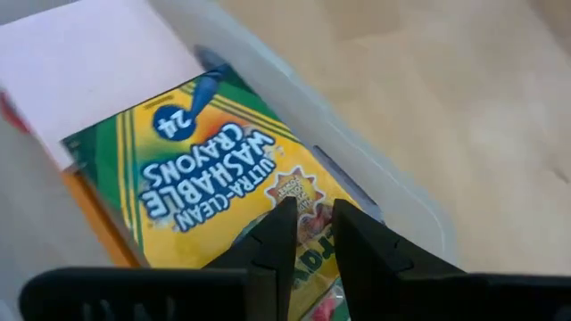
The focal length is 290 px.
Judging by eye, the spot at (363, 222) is 3.2 in from the camera.
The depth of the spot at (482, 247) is 4.9 in.
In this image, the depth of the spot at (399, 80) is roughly 5.5 in.
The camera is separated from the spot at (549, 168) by 5.4 in.
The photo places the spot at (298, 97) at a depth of 5.2 in.
